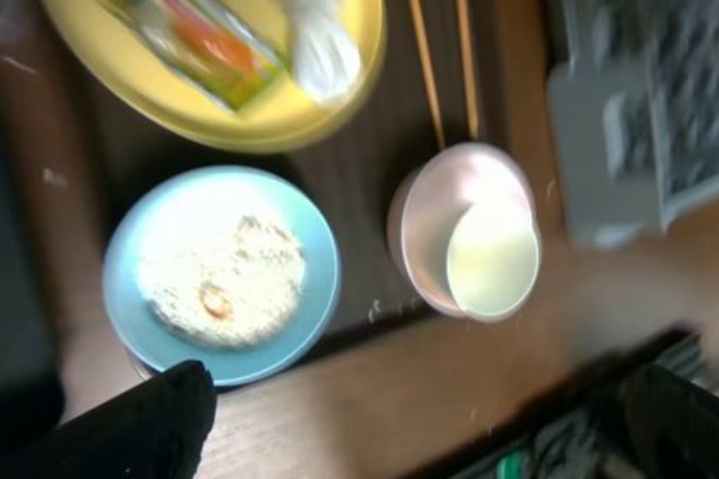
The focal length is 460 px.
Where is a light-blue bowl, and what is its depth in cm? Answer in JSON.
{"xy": [221, 187], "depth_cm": 26.1}
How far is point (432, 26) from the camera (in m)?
0.36
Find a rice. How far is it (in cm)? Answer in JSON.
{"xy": [221, 280], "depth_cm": 28.0}
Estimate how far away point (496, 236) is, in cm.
35.8
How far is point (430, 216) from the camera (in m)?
0.33
